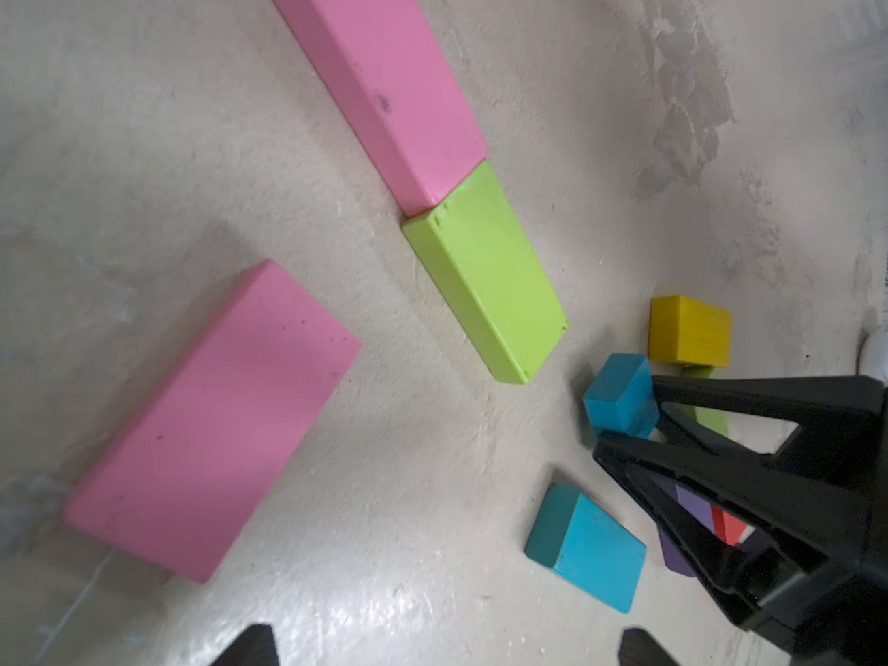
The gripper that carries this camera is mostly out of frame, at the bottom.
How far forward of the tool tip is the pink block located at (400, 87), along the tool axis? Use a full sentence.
Only counting the approach direction, the pink block located at (400, 87) is forward of the fingertip plane by 68 mm.
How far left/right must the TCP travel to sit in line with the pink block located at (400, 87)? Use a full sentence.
Lining my fingers up with the pink block located at (400, 87) takes a sideways move of 13 mm to the left.
